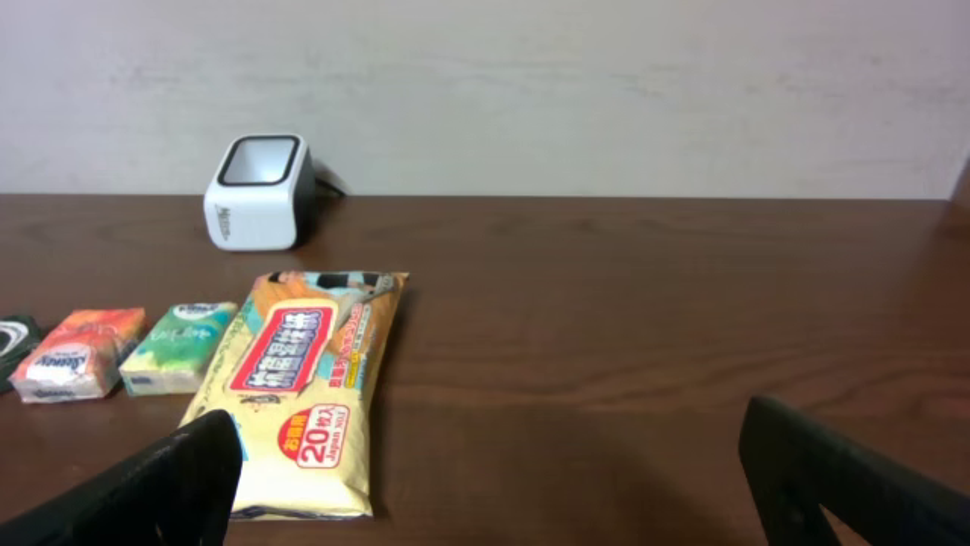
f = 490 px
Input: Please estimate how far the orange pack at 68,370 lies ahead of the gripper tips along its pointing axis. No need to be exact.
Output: around 0.18 meters
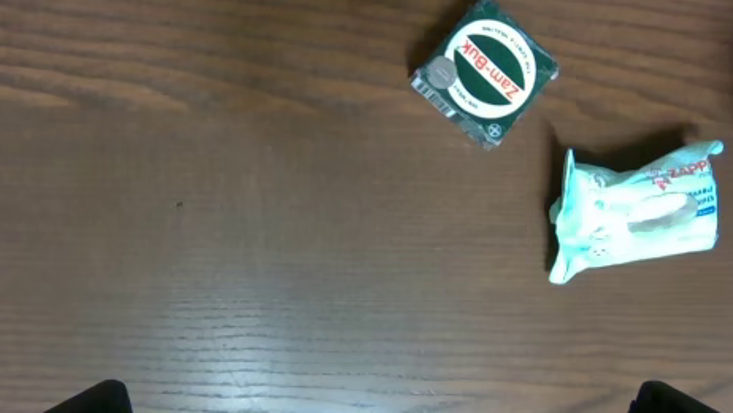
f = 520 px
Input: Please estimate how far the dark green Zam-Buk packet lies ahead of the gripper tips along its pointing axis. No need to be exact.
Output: around 0.23 meters
